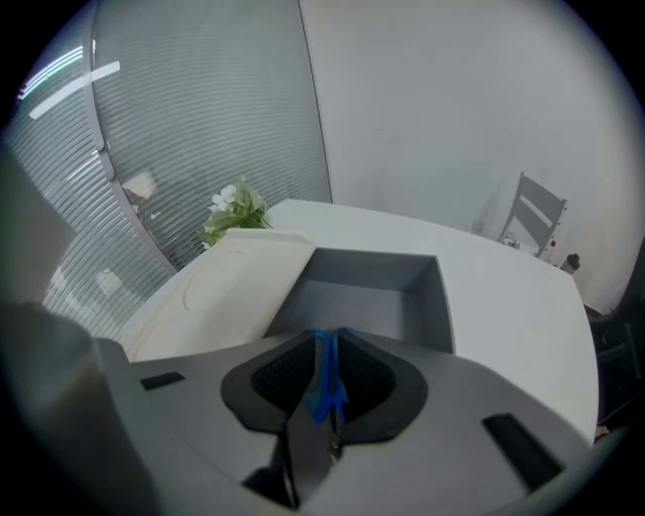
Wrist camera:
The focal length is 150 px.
Input: Is the surface at (272, 276) nearer than 9 centimeters to the camera or not?
Output: nope
Input: Report the depth value at the surface at (343, 276).
Output: Close to 17.1 centimeters.
Input: Estimate depth: the surface at (382, 162).
Output: It's about 90.6 centimeters away.
Input: Depth reading at the surface at (277, 243)?
Output: Around 15.4 centimeters.
Input: How long would a straight line from the surface at (446, 197) to the surface at (277, 243) be?
Output: Just about 114.1 centimeters.
Input: The surface at (446, 197) nearer to the lens than the surface at (346, 175)?
Output: yep
Input: distance camera the surface at (275, 126)
Output: It's roughly 61.7 centimeters from the lens.
Input: How far do you reckon the surface at (272, 276) is from the surface at (382, 162)?
Output: Straight line: 111.2 centimeters.
